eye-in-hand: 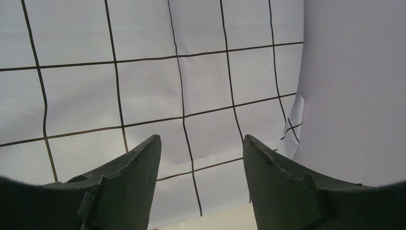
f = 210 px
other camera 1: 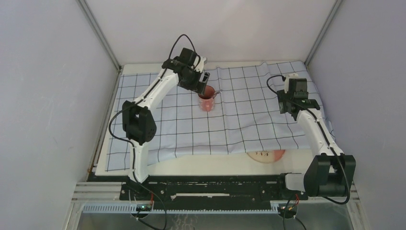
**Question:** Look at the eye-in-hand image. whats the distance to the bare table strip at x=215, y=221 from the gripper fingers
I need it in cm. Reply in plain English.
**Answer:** Close to 24.0 centimetres.

